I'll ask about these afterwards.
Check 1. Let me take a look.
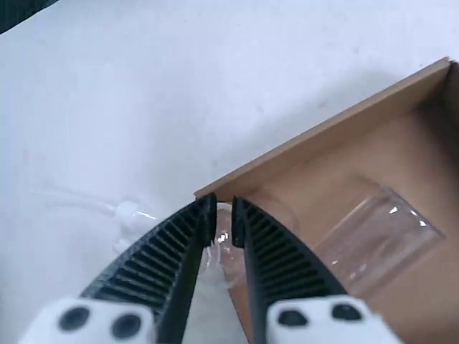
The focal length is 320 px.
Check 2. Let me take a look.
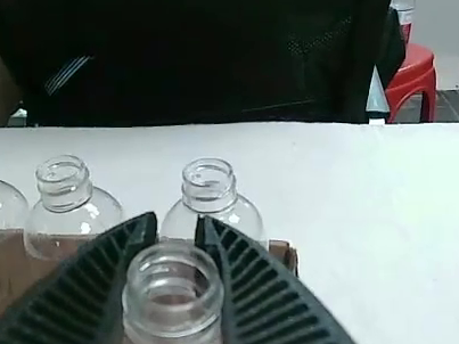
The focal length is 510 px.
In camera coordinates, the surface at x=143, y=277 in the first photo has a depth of 9 centimeters.
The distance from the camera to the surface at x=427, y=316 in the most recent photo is 29 centimeters.
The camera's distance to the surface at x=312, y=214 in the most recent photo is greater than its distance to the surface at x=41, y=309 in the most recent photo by 26 centimeters.
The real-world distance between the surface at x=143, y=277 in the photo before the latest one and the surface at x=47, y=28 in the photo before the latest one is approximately 43 centimeters.
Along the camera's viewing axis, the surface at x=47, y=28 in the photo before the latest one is 41 centimeters out.
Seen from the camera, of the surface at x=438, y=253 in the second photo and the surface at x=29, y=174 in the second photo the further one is the surface at x=29, y=174 in the second photo.
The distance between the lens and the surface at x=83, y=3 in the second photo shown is 50 centimeters.
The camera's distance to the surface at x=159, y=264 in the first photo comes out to 10 centimeters.
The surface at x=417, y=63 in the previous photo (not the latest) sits 23 centimeters from the camera.
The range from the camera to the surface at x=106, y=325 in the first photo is 7 centimeters.
